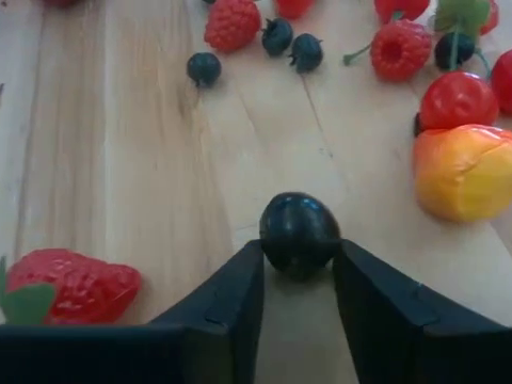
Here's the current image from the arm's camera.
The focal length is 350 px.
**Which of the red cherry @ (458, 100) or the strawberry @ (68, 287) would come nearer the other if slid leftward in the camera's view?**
the red cherry

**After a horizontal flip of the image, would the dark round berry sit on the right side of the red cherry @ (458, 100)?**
yes

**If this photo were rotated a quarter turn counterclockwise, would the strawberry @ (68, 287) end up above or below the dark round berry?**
below

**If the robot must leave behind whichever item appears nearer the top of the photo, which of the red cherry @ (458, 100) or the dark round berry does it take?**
the dark round berry

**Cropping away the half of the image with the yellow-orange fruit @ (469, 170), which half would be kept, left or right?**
left

